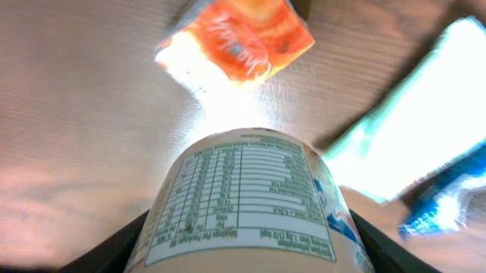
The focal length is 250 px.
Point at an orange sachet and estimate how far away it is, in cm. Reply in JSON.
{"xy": [237, 39], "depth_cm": 12.6}
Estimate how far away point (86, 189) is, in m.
0.243
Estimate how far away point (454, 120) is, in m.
0.161
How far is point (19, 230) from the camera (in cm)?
28.5
